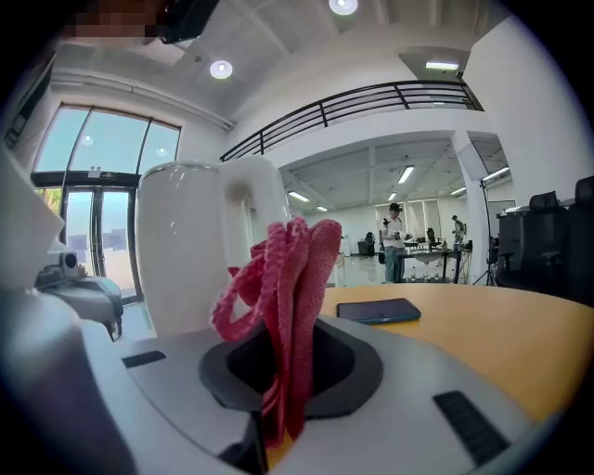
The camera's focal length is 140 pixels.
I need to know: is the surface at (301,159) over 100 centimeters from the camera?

Yes.

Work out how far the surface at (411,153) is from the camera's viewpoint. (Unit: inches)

93.3 inches.

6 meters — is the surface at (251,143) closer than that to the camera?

Yes.

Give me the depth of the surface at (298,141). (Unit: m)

2.595 meters.

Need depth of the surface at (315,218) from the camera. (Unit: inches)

249.5 inches.

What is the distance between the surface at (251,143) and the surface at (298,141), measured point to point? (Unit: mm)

1524 millimeters.

